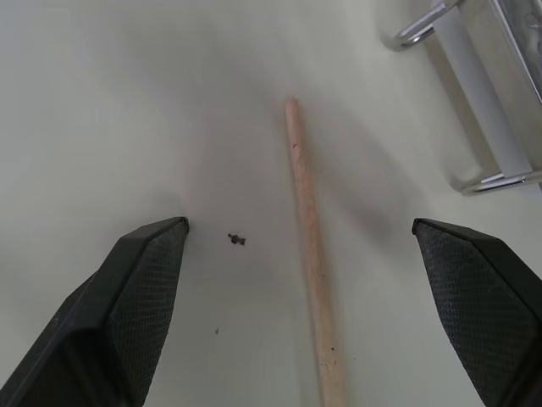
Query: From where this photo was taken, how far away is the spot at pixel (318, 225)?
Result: Looking through the camera, the spot at pixel (318, 225) is about 11.2 centimeters away.
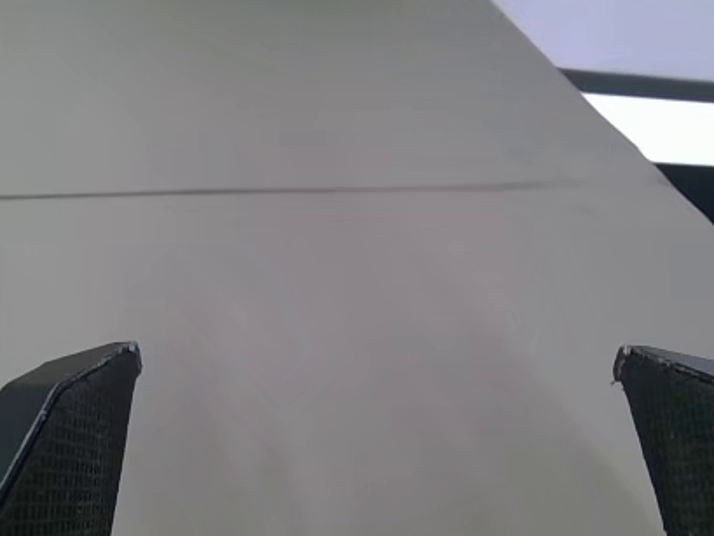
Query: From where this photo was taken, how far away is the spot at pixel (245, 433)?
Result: Looking through the camera, the spot at pixel (245, 433) is about 17.5 centimeters away.
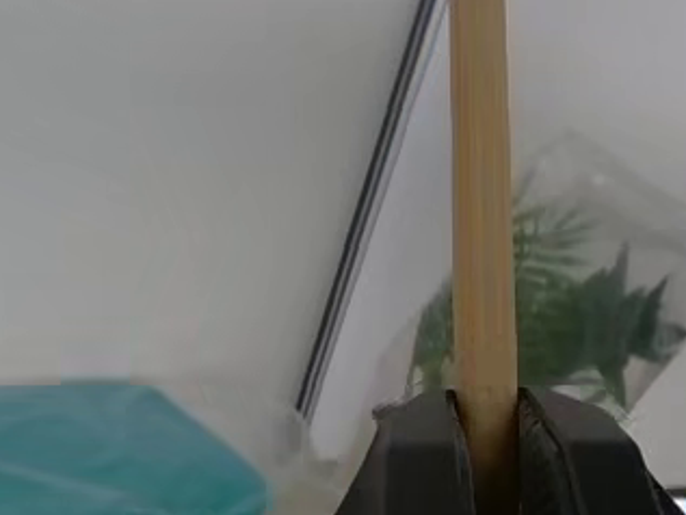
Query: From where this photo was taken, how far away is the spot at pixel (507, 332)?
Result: Looking through the camera, the spot at pixel (507, 332) is about 9.8 centimeters away.
